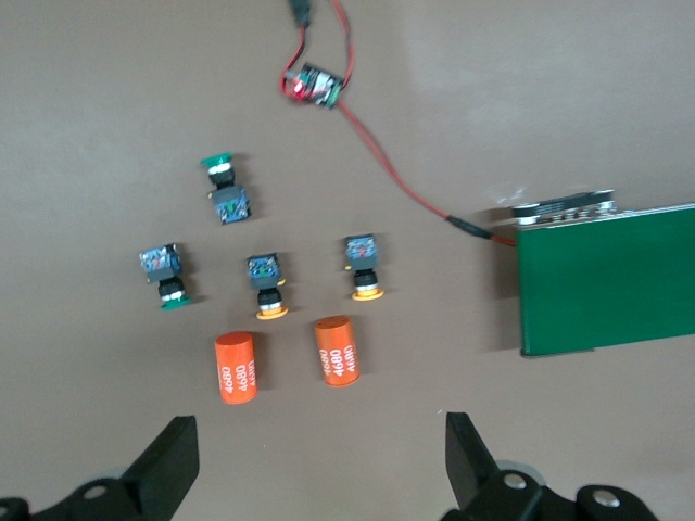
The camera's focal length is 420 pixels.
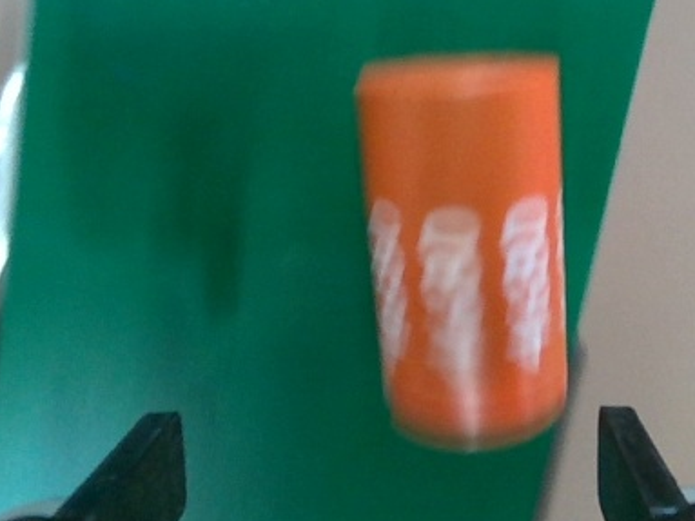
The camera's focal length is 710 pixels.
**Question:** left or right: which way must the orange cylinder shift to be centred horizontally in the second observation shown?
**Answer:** Left.

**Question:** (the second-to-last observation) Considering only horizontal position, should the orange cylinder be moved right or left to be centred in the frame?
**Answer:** Right.

